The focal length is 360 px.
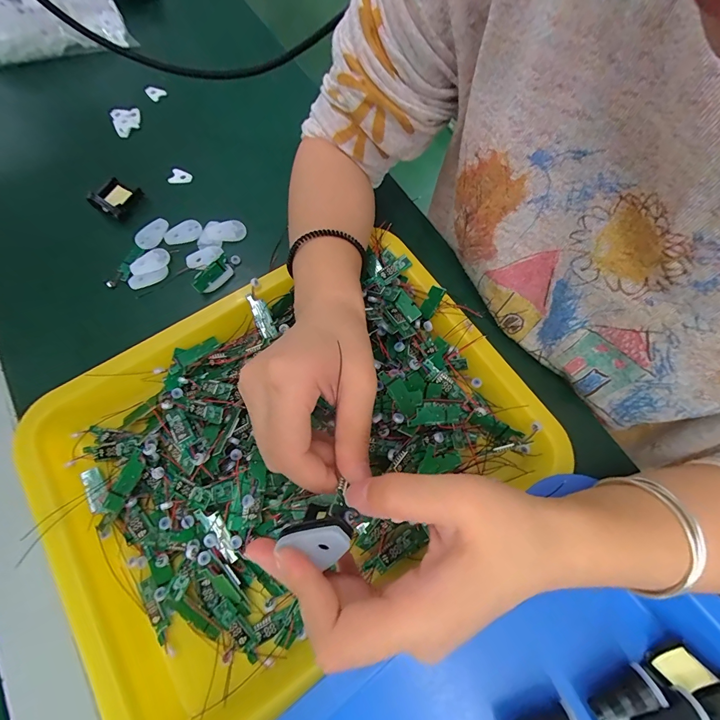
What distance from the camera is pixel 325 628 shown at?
12.5 centimetres

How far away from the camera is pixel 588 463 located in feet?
0.910

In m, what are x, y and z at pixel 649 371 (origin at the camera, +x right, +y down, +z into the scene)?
(0.188, 0.008, 0.234)

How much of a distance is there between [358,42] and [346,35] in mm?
20

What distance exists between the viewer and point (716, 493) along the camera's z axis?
0.203m

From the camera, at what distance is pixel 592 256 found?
0.222 meters

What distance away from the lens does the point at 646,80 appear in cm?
15.8

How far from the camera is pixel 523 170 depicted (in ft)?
0.696

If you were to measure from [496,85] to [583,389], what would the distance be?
0.707 ft

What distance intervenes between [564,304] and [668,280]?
0.207ft

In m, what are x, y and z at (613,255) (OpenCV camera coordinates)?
(0.150, -0.062, 0.214)

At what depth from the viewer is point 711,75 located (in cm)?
13.5

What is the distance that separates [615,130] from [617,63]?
2.7cm

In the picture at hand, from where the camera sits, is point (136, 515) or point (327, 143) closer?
point (136, 515)

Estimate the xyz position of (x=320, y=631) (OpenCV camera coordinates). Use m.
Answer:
(-0.014, 0.094, 0.125)

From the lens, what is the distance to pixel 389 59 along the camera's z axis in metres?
0.221

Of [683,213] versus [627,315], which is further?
[627,315]

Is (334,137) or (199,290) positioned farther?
(199,290)

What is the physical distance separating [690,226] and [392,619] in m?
0.215

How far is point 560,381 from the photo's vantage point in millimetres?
307

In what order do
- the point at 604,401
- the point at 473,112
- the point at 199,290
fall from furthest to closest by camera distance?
1. the point at 199,290
2. the point at 604,401
3. the point at 473,112

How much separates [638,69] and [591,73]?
2.1 centimetres

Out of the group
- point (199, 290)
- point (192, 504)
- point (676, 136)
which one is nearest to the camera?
point (676, 136)
